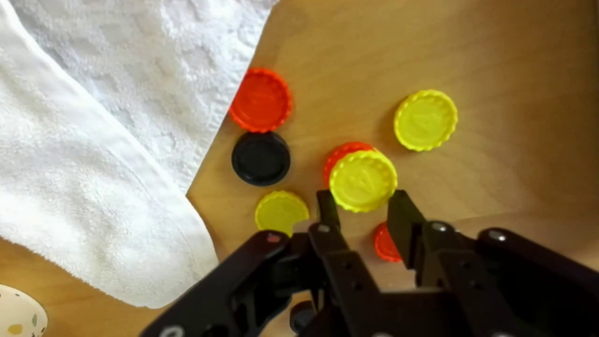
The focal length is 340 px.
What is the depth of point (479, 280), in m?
0.091
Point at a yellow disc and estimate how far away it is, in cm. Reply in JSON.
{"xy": [362, 176], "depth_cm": 16.3}
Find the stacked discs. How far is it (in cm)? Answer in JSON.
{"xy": [338, 156], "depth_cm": 17.4}
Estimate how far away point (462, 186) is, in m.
0.201
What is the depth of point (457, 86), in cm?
17.1
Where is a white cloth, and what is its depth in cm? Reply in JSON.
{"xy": [117, 141], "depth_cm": 16.8}
